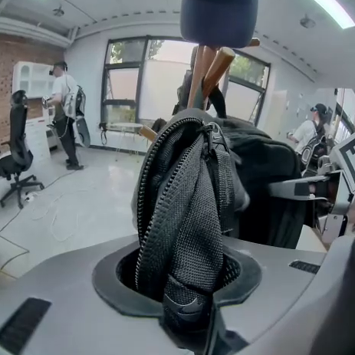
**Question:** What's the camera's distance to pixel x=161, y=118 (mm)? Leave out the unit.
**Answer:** 2177

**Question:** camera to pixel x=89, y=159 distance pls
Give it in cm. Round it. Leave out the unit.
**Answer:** 183

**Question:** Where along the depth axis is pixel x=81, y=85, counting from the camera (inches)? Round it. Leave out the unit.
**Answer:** 65

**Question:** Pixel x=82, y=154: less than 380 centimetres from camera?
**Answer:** Yes.

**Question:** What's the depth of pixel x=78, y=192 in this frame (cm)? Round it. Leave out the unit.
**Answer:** 111

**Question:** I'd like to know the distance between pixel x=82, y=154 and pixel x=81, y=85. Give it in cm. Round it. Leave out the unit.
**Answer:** 158

